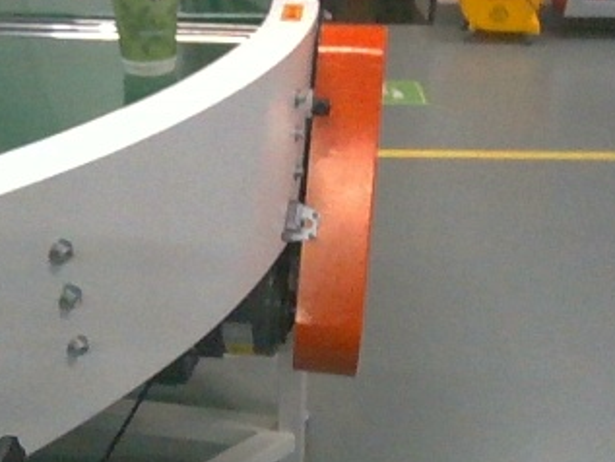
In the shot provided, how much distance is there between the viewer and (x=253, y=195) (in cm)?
80.8

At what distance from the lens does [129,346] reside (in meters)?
0.68

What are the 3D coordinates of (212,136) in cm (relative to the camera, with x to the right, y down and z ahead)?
(-8.6, -8.4, 70.9)

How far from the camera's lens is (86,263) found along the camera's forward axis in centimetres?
61.1

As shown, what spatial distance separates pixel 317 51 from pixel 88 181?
0.47m

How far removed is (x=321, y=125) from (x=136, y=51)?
23.5 cm

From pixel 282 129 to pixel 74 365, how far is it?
35.1cm

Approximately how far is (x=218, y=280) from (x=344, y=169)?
254mm

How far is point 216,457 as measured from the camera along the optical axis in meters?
1.22

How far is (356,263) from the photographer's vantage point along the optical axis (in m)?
0.95

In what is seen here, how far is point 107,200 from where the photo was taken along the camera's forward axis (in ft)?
2.00

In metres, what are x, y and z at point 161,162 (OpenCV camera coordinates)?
(-0.121, -0.057, 0.652)

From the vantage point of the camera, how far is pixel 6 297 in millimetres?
563

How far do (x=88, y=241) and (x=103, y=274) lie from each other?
35 millimetres

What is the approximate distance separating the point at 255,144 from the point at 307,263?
8.58 inches

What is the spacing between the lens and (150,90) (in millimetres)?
837

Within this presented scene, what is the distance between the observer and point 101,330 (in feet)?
2.12

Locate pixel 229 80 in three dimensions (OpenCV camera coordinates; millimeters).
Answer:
(-74, -142, 750)
